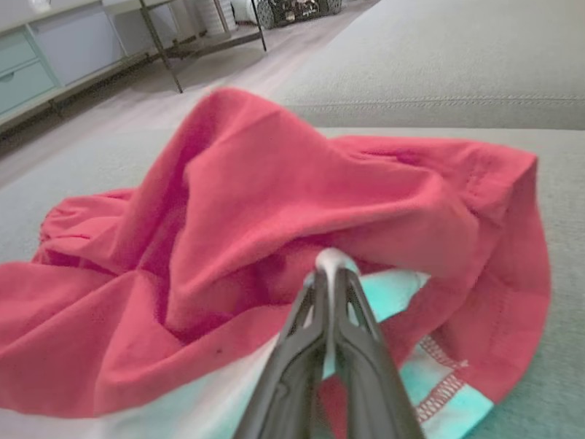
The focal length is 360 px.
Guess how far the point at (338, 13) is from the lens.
I'd say 303.5 cm.
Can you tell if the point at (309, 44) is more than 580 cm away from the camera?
No
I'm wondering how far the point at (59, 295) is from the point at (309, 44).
It comes to 246.5 cm.
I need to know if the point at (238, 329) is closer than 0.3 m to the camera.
Yes
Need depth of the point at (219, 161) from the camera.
Maybe 11.7 cm.
